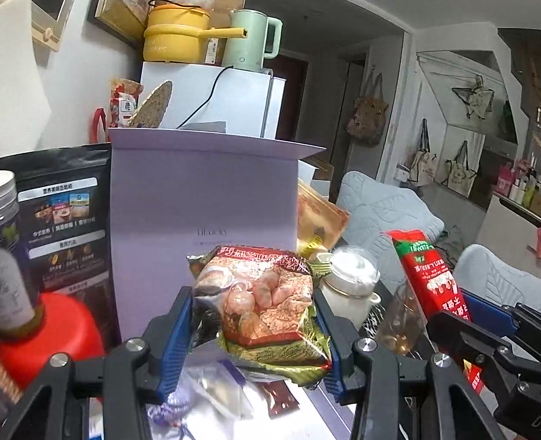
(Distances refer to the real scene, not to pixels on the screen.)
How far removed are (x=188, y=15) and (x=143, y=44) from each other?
0.237 metres

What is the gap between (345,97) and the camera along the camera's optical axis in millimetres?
2847

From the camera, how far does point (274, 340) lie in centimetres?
8.3

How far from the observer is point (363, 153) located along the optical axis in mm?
2232

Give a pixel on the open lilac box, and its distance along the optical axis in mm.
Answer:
[201,208], 282 mm

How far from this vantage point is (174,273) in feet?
0.892

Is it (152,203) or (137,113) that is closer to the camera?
(152,203)

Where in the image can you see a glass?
[402, 321]

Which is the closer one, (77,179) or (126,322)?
(77,179)

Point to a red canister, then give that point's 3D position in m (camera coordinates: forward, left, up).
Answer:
(49, 338), at (0.135, 0.165, -0.090)

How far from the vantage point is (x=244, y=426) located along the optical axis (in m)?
0.242

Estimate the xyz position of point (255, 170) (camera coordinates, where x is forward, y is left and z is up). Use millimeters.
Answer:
(307, 18, 58)

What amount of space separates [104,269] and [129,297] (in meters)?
0.041

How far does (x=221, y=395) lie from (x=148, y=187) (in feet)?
0.862

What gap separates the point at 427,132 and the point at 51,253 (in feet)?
7.720

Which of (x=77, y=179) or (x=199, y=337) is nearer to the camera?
(x=199, y=337)

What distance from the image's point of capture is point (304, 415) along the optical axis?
10.61 inches

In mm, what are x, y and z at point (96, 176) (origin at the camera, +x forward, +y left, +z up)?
(224, 172, 44)

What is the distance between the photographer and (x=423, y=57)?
61.21 inches

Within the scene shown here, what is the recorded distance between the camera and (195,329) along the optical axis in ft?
0.334

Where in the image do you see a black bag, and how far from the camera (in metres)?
(62,215), 0.198 metres
